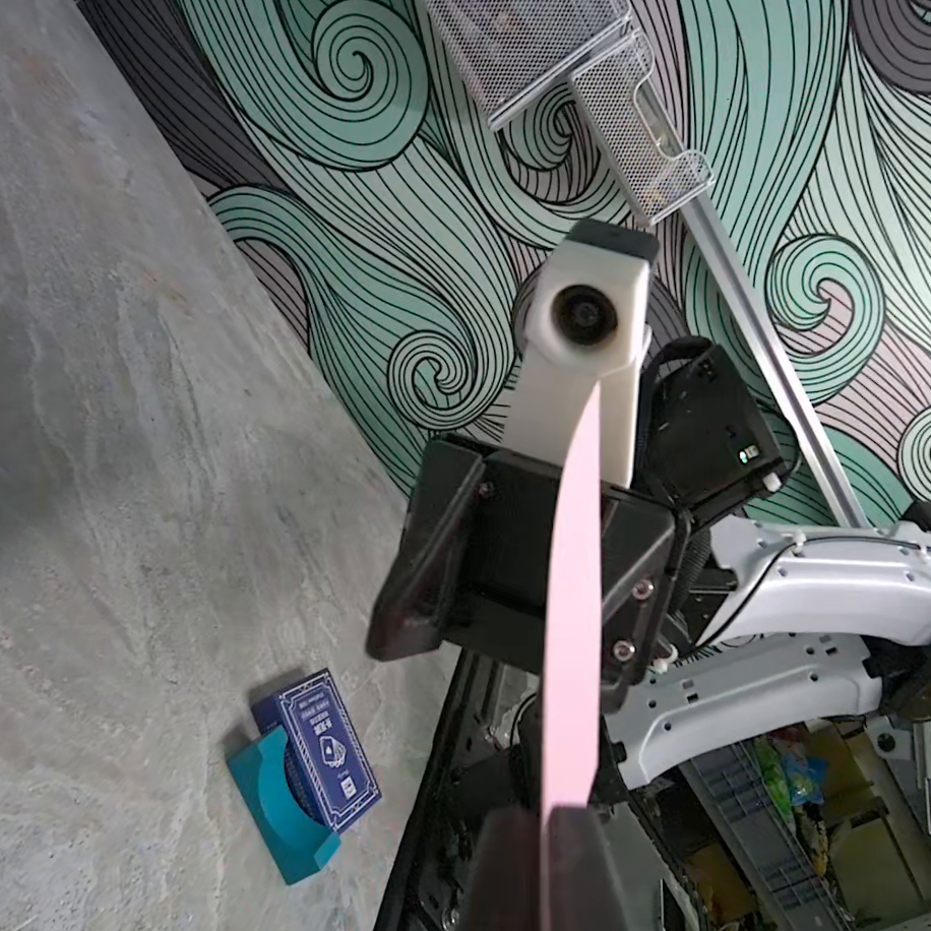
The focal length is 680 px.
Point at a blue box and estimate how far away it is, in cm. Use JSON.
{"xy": [332, 784], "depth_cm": 42.6}
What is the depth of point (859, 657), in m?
0.488
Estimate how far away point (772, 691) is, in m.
0.495
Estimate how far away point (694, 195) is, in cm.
61.2
